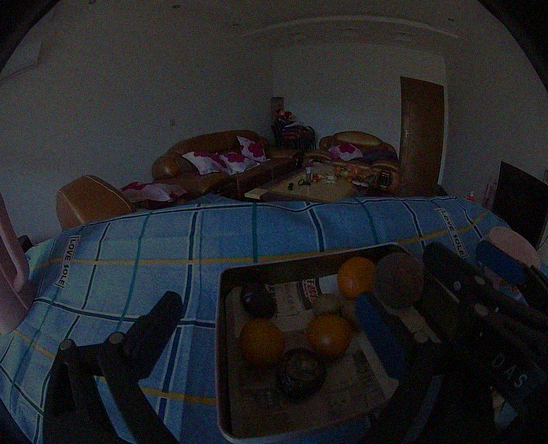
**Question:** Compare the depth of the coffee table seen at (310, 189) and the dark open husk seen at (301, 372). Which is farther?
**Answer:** The coffee table

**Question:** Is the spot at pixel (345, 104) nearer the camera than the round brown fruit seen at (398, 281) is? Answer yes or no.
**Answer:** No

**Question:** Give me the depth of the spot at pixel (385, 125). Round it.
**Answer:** 309 centimeters

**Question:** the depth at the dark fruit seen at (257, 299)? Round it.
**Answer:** 18 centimeters

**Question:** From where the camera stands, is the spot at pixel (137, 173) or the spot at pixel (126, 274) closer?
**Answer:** The spot at pixel (126, 274)

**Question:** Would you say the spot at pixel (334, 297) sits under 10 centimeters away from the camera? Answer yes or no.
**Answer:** No

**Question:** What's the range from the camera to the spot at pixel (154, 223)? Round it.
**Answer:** 26 centimeters

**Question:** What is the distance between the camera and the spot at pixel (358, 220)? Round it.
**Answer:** 26 centimeters

